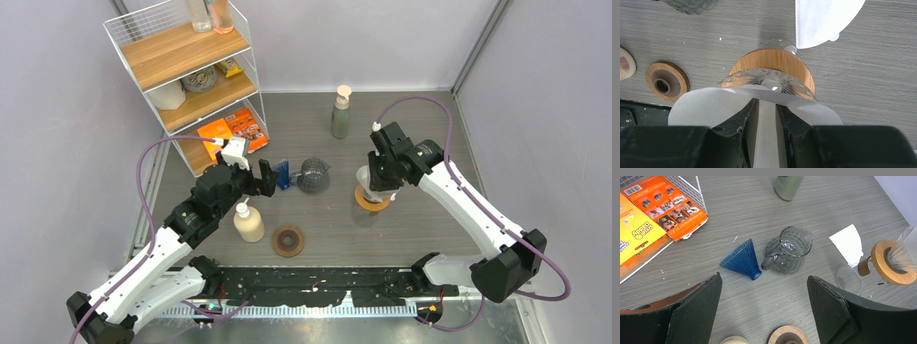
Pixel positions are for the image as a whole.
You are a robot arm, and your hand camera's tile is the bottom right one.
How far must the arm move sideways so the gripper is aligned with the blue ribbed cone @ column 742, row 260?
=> 2.1 in left, roughly.
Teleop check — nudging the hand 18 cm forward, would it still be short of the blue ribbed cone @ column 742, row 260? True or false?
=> false
